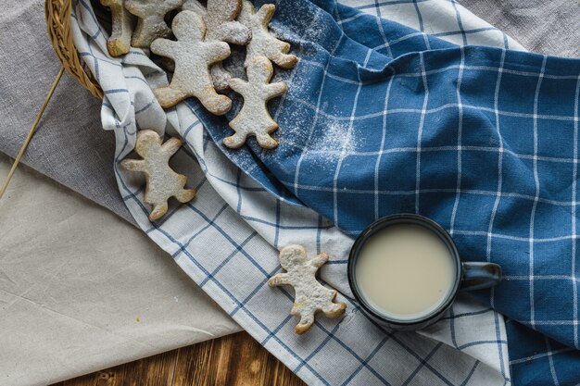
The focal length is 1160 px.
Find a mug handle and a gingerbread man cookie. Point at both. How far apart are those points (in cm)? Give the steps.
Mug handle: pixel (479, 275), depth ≈ 86.0 cm
Gingerbread man cookie: pixel (192, 64), depth ≈ 92.9 cm
Offset in the image plane ≈ 27.3 cm
Depth offset = 92.9 - 86.0 = 6.9 cm
Total distance = √(offset in the image plane² + depth offset²) = √(27.3² + 6.9²) = 28.2 cm
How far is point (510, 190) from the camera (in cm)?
89.0
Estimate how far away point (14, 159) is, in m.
0.968
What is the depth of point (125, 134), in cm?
91.0
